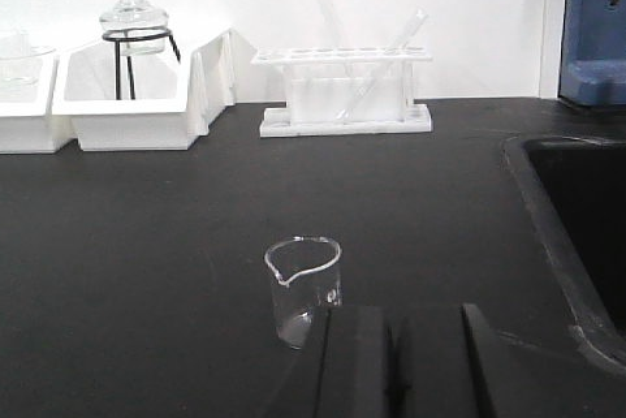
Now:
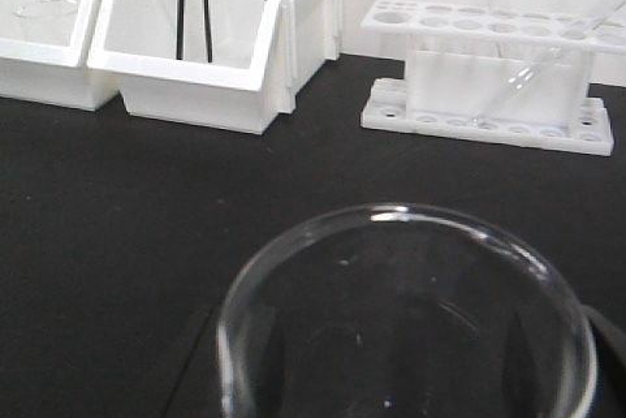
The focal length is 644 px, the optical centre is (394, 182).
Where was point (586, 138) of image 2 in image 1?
[414, 122]
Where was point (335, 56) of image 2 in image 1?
[232, 103]
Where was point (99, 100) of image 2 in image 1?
[58, 144]
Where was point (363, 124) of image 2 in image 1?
[262, 134]
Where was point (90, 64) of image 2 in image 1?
[54, 112]
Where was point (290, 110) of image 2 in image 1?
[206, 133]
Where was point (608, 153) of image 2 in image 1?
[430, 129]
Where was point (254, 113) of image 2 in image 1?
[181, 133]
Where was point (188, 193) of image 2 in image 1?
[144, 181]
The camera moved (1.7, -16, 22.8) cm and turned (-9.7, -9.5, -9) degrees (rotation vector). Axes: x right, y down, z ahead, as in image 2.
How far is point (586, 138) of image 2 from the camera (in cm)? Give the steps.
Same point in image 1: (414, 122)
Lens distortion: small
Without the rotation = (414, 122) rotated by (9.7, 9.5, 9) degrees = (543, 20)
Shift in y = 20 - 138 = -118 px
Pixels from centre = 20 - 182 = -162 px
Depth = (focal length * move down - pixels from centre * move ahead) / shift = (644 * (-16) - (-162) * 22.8) / (-118) = (-10304 - (-3693.6)) / (-118) = -6610.4 / (-118) = 56.0 cm
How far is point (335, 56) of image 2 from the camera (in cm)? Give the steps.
Same point in image 1: (232, 103)
Lens distortion: small
Without the rotation = (232, 103) rotated by (9.7, 9.5, 9) degrees = (361, -24)
Shift in y = -24 - 56 = -80 px
Pixels from centre = -24 - 182 = -206 px
Depth = (focal length * move down - pixels from centre * move ahead) / shift = (644 * (-16) - (-206) * 22.8) / (-80) = (-10304 - (-4696.8)) / (-80) = -5607.2 / (-80) = 70.1 cm
